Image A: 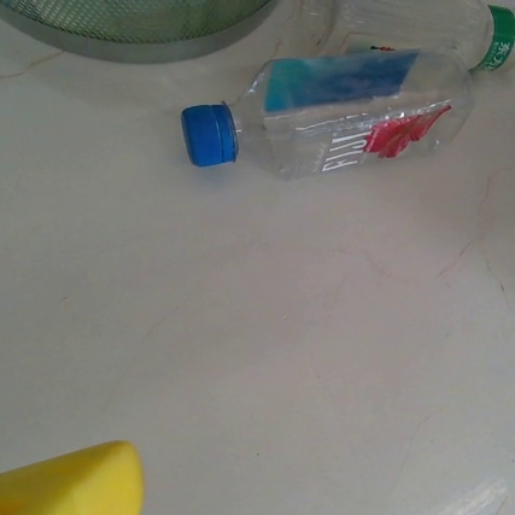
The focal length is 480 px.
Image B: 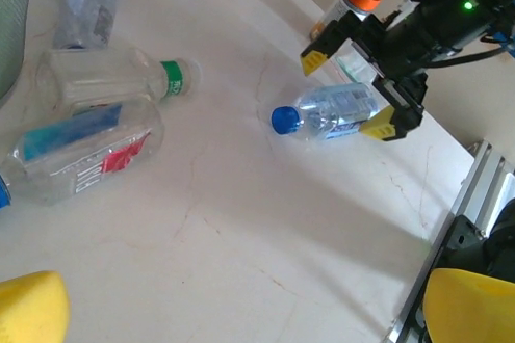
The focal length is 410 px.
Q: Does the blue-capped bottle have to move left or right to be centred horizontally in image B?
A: Right.
